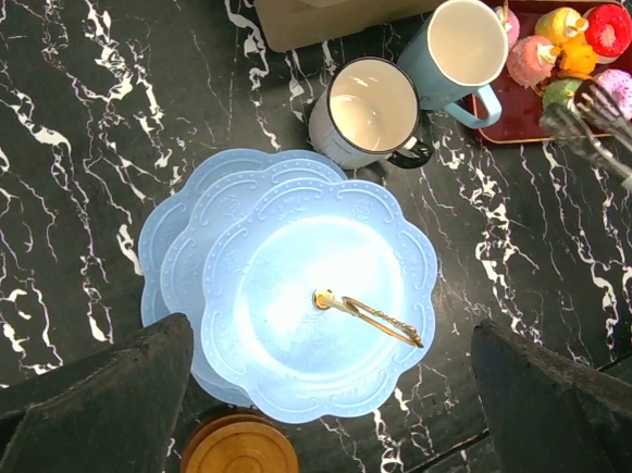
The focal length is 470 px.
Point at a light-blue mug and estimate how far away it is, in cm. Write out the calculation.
Location: (453, 59)
Edges: (401, 55), (502, 67)
Size in the image = sqrt((502 - 401)^2 + (67 - 55)^2) = 102 px
Real size: about 9.7 cm
Depth = focal length * real size / size in the image = 470 * 9.7 / 102 = 44.7 cm
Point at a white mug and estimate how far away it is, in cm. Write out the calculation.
Location: (367, 109)
Edges: (311, 113), (419, 113)
Size in the image = 419 - 311 = 108 px
Real size: about 10.2 cm
Depth = focal length * real size / size in the image = 470 * 10.2 / 108 = 44.4 cm
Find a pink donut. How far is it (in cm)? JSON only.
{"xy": [612, 78], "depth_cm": 56.9}
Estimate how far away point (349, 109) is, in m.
0.419
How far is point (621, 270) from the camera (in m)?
0.617
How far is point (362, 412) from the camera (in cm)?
30.3
